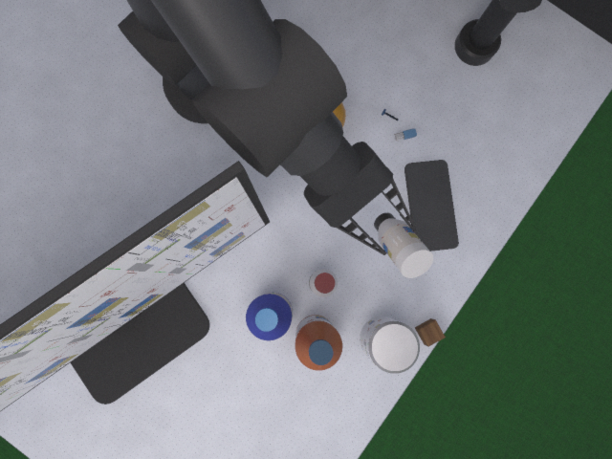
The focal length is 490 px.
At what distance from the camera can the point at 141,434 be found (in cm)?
78.4

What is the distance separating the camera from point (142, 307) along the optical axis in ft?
2.213

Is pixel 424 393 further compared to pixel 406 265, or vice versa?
pixel 424 393

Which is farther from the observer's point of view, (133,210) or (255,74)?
(133,210)

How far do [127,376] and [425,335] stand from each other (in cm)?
48.1

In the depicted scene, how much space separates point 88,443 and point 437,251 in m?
0.648

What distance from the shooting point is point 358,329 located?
31.77 inches

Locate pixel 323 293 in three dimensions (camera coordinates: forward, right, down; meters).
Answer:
(0.704, 0.026, 0.092)

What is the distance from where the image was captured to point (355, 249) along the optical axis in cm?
82.1

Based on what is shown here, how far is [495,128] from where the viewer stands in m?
0.847

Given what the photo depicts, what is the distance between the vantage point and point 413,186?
0.826 metres

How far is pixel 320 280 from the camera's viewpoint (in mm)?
706

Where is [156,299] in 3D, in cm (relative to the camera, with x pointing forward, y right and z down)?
(69.0, -21.2, 9.9)

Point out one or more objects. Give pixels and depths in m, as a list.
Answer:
- phone (431, 204): 0.823 m
- can (389, 344): 0.697 m
- bottle (403, 246): 0.602 m

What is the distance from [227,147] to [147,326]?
0.325 metres

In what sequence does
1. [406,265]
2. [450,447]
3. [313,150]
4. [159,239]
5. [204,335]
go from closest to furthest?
[159,239], [313,150], [406,265], [204,335], [450,447]

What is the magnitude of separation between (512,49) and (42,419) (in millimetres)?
1008

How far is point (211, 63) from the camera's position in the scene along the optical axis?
405mm
